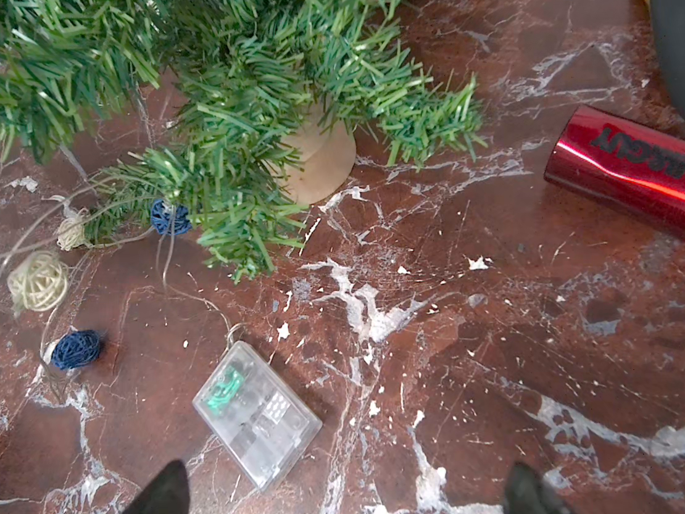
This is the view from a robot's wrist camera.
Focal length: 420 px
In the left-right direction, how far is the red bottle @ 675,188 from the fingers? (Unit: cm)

17.4 cm to the right

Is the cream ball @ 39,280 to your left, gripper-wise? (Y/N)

Y

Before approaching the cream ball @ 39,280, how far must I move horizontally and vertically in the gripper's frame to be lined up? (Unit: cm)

29.6 cm to the left and 12.3 cm down

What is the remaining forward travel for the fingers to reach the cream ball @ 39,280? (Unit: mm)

280 mm

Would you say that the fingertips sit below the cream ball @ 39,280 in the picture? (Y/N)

Y

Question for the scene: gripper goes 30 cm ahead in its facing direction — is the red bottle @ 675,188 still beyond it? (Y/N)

N

